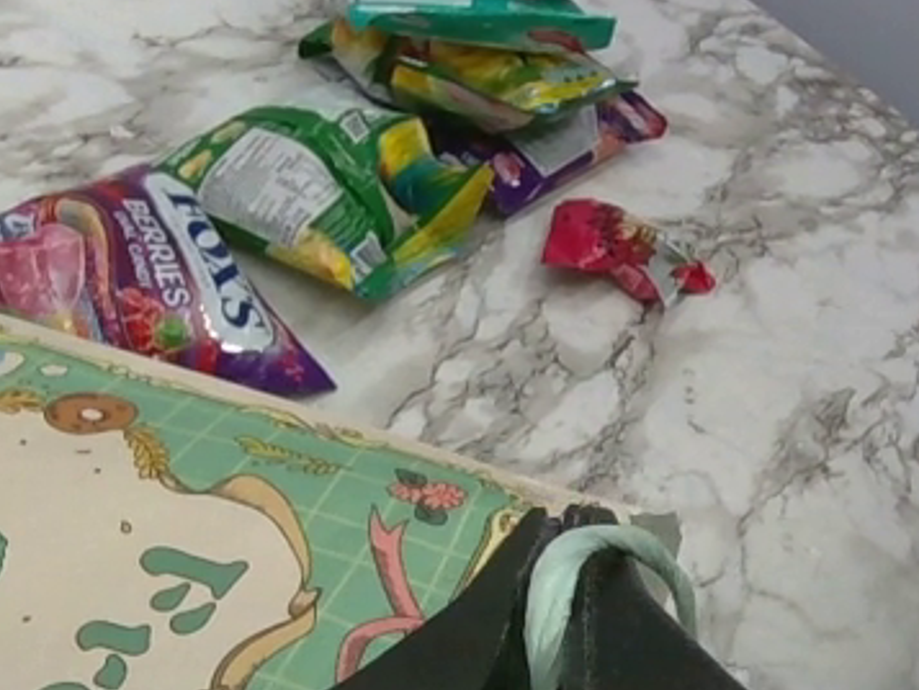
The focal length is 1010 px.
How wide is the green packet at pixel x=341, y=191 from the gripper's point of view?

0.132 metres

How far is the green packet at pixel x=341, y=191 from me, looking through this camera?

0.474 metres

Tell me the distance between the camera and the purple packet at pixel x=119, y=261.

0.395 metres

